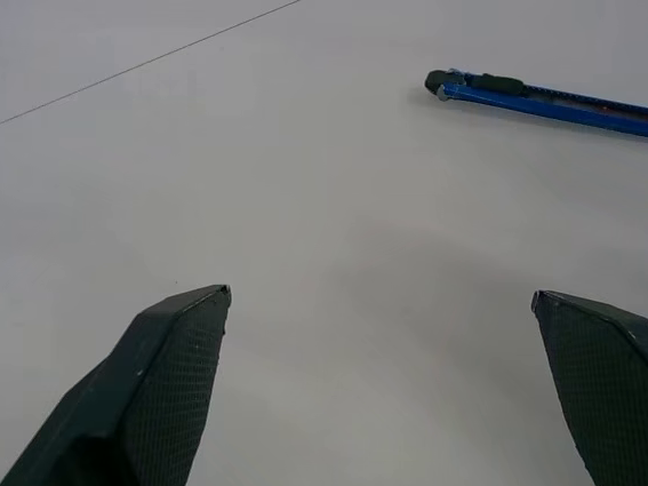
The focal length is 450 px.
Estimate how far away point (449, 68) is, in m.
0.255
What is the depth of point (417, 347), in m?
0.148
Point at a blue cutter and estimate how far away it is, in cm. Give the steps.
Location: (503, 92)
Edge pixels: (558, 119), (563, 91)
Size in pixels = √((563 - 558)² + (119 - 91)²) = 28 px
Actual size ≈ 1.3 cm
Distance = focal length · actual size / size in pixels = 450 · 1.3 / 28 = 20.9 cm
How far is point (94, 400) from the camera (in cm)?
5.9
